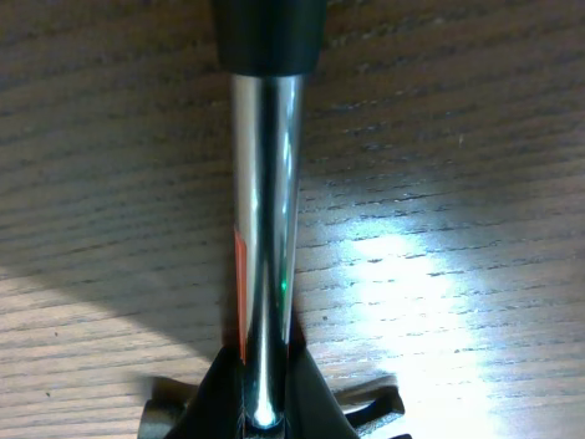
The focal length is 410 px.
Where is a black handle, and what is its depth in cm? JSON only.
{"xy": [270, 30], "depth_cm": 4.9}
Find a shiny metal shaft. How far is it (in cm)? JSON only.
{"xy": [268, 97], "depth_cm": 5.3}
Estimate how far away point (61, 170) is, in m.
0.069
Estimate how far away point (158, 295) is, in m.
0.086
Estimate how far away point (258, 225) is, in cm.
6.5
